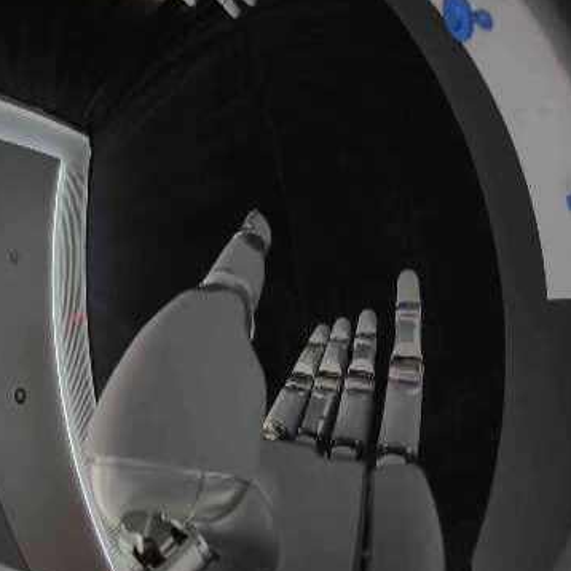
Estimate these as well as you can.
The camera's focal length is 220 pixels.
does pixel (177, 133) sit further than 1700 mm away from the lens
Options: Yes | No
No
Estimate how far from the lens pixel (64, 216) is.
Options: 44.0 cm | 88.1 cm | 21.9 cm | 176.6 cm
88.1 cm
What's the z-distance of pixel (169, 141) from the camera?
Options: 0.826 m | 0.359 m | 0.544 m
0.826 m
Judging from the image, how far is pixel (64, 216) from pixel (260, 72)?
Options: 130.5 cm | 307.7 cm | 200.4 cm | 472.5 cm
130.5 cm
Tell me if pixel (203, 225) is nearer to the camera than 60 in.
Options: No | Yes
Yes
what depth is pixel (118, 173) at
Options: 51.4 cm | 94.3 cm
94.3 cm
